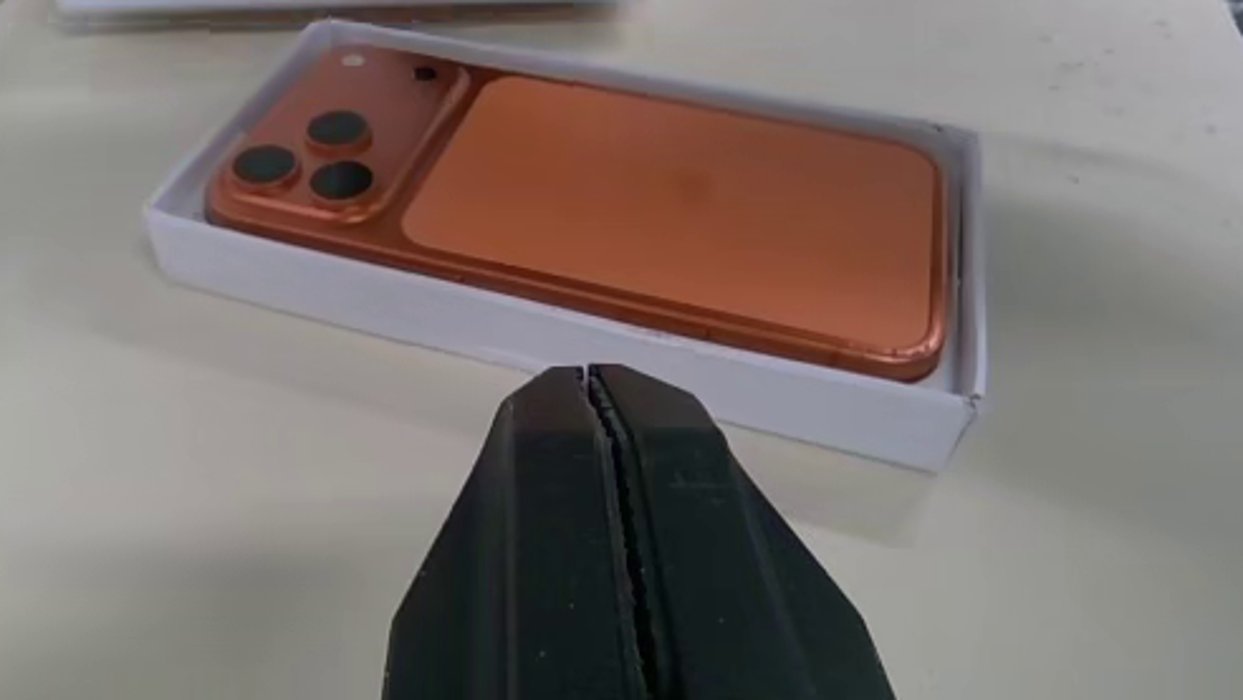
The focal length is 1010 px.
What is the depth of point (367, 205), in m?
0.22
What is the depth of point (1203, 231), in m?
0.25
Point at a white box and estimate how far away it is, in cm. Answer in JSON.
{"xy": [893, 420], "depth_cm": 18.9}
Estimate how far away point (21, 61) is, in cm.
30.5
